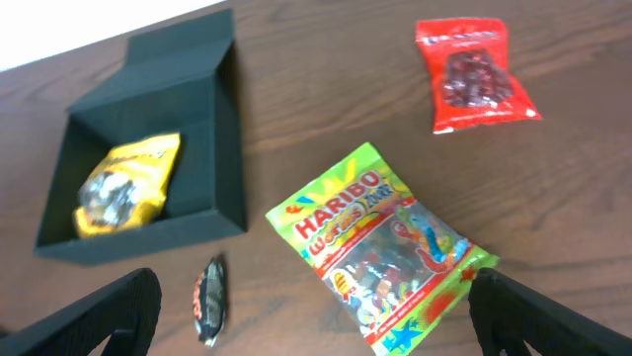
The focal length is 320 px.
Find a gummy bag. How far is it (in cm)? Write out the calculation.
Location: (389, 257)
Endpoints: (312, 181), (443, 312)
Span in pixels = √((443 − 312)² + (312 − 181)²) = 185 px
Real span ≈ 18.0 cm
Depth = focal length × real span / span in pixels = 320 × 18.0 / 185 = 31.1 cm
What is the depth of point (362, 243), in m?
0.308
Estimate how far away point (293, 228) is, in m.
0.338
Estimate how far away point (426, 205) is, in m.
0.348
